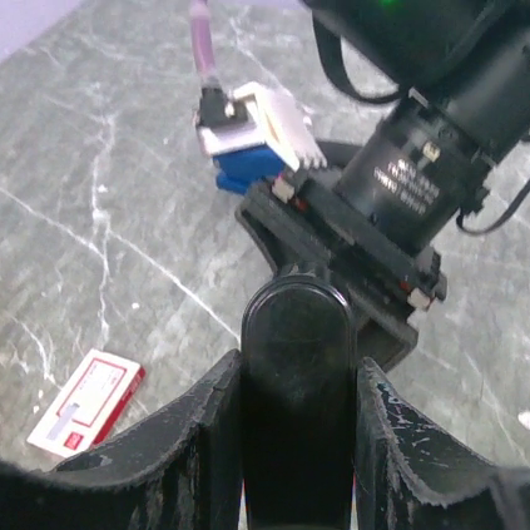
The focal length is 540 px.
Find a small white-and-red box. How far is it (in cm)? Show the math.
Pixel: (90, 401)
Edge pixels: (55, 454), (120, 357)
Size in the image = √((120 - 55)² + (454 - 357)²) = 117 px
Actual size ≈ 6.8 cm
Depth = focal length · actual size / size in the image = 540 · 6.8 / 117 = 31.4 cm
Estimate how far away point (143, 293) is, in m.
0.40
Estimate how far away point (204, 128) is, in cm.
26.9
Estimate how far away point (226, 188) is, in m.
0.45
